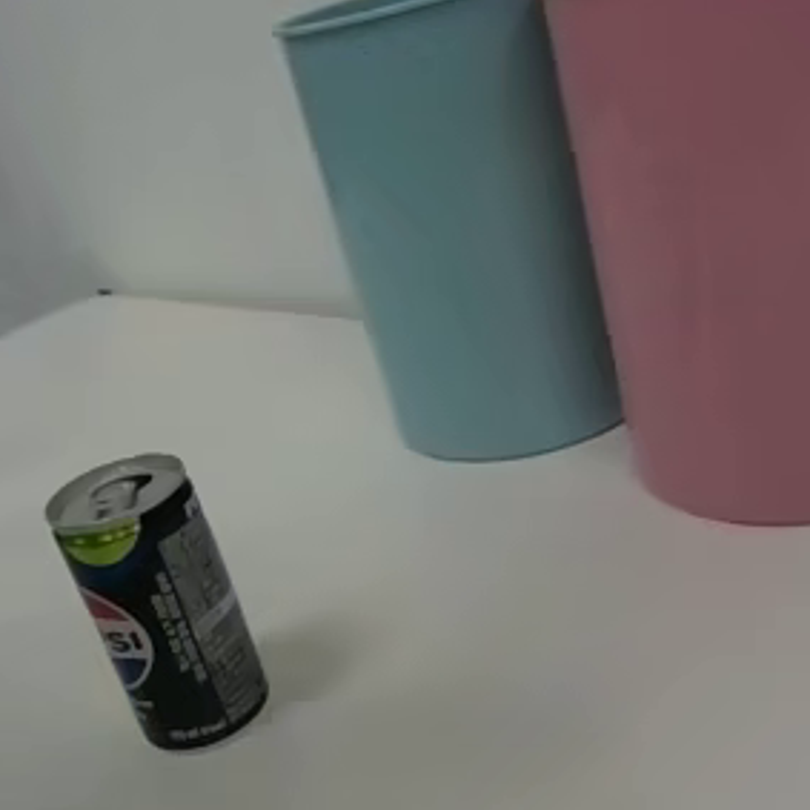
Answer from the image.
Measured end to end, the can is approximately 113 mm.
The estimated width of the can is 51 mm.
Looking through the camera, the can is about 396 mm away.
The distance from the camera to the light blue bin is 512 mm.
